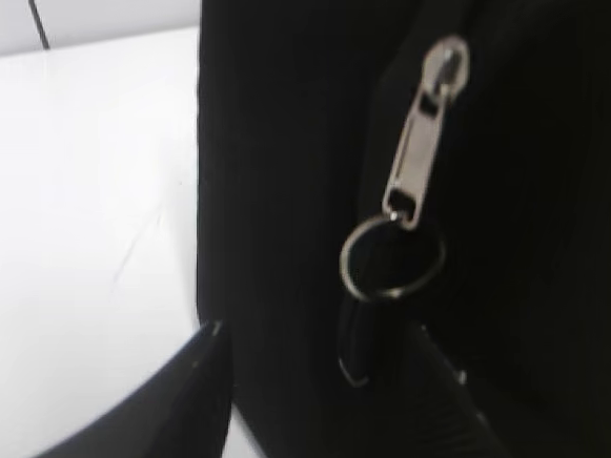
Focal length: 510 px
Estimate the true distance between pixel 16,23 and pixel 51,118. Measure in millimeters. ~122mm
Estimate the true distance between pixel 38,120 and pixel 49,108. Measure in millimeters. ~15mm
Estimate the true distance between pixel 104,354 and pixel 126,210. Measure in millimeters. ~91mm
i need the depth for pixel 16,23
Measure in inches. The camera is 16.2in from pixel 16,23.
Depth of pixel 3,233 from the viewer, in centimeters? Looks like 27.3cm.
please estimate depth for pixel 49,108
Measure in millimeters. Roughly 358mm.
